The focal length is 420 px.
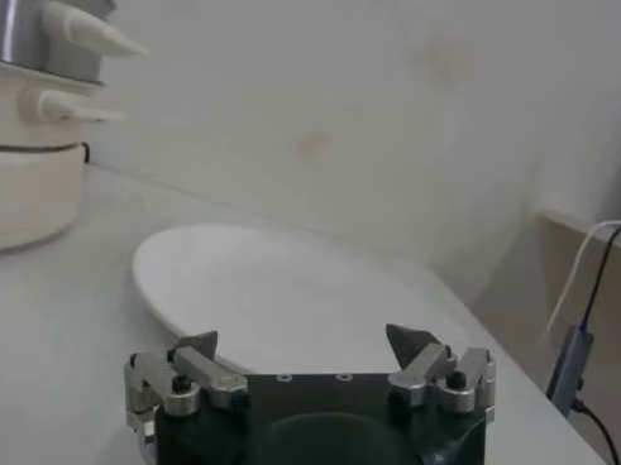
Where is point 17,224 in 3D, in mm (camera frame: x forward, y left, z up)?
(321, 238, 7)

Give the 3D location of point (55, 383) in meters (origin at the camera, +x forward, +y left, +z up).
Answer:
(0.220, 0.142, -0.084)

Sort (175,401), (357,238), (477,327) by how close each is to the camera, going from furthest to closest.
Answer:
(357,238) → (477,327) → (175,401)

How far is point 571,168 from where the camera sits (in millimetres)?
722

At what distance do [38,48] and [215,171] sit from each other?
413 millimetres

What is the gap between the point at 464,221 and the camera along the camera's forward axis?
73.7 cm

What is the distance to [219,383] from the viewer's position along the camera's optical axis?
147mm

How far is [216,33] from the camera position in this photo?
657mm

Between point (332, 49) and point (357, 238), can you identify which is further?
point (357, 238)

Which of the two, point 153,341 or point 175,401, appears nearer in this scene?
point 175,401

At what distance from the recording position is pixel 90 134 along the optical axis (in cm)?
67.7

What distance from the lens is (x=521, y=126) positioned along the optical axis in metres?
0.70

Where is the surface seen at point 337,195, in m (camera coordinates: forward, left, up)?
(0.716, -0.044, 0.063)

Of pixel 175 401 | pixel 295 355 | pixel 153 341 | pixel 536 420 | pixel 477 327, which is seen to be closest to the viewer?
pixel 175 401

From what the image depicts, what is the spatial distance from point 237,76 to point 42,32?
0.41 metres

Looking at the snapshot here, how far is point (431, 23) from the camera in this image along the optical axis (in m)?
0.66

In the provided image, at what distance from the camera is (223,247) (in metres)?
0.47

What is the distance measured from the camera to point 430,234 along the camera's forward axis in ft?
2.43

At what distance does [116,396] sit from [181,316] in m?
0.08

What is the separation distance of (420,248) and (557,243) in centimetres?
23.8

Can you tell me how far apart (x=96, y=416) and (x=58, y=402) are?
0.86 inches

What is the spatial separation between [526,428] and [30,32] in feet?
1.55

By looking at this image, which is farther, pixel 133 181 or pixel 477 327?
pixel 133 181
